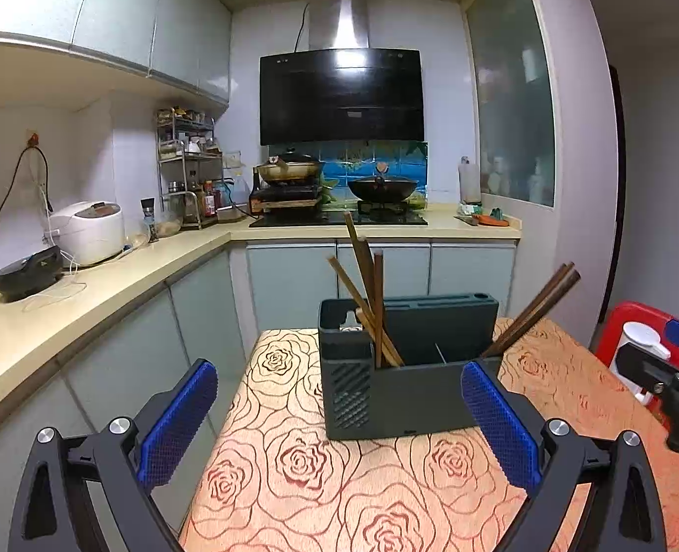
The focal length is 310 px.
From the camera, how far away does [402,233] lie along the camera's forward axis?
1.137m

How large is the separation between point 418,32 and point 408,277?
1420 mm

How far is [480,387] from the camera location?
0.096 metres

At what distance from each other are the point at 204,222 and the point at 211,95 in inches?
27.19

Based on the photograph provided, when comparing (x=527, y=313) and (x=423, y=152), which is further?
(x=423, y=152)

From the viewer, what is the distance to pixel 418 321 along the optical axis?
332 mm

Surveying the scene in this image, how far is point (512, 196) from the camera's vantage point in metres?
1.167

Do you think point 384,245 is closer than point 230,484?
No

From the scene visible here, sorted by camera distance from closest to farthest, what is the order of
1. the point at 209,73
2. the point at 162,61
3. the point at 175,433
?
the point at 175,433, the point at 162,61, the point at 209,73

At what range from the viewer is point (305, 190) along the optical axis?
1.261 meters

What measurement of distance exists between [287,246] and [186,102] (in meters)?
0.940

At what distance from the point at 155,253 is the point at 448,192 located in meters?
1.475

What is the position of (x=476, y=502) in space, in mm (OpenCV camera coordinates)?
(146, 238, 231)

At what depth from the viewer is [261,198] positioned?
1.278m

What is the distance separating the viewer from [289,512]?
0.241 m

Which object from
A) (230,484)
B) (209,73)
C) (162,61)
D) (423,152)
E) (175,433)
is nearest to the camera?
(175,433)

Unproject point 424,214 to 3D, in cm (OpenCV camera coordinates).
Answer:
(41.8, -30.2, 144.4)

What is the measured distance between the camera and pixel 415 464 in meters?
0.298

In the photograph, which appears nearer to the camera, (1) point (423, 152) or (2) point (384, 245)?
(2) point (384, 245)

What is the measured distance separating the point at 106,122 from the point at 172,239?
59.2 centimetres

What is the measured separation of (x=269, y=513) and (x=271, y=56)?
178.7 cm

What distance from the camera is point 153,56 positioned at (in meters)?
0.765

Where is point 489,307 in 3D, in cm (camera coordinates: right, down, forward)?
(17.7, 3.7, 32.9)
